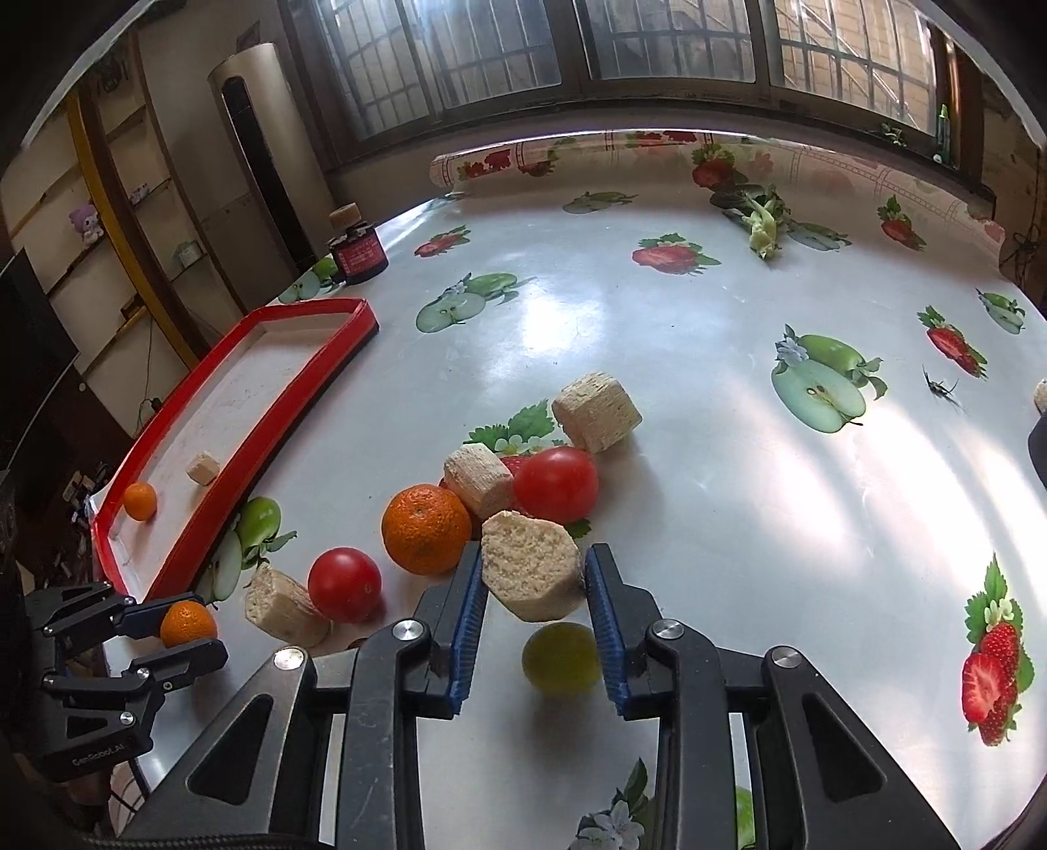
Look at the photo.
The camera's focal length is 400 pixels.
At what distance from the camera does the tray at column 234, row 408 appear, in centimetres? Close to 28.8 cm.
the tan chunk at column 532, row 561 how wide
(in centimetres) 2.7 cm wide.
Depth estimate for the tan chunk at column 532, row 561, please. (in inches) The tan chunk at column 532, row 561 sits about 4.2 in away.
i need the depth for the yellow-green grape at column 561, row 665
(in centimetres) Somewhere near 12.8 cm.
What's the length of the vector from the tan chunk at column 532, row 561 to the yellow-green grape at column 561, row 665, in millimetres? Around 52 mm.
